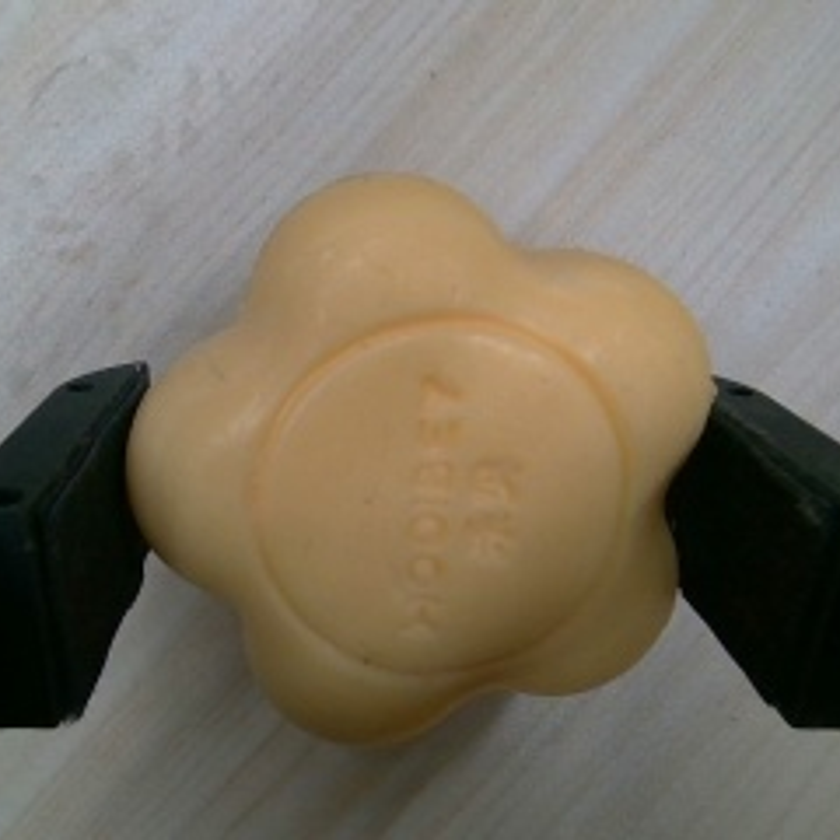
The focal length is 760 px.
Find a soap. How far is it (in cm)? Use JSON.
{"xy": [407, 446], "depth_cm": 7.5}
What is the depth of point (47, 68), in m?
0.120
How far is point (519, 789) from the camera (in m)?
0.120
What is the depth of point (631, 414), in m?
0.079
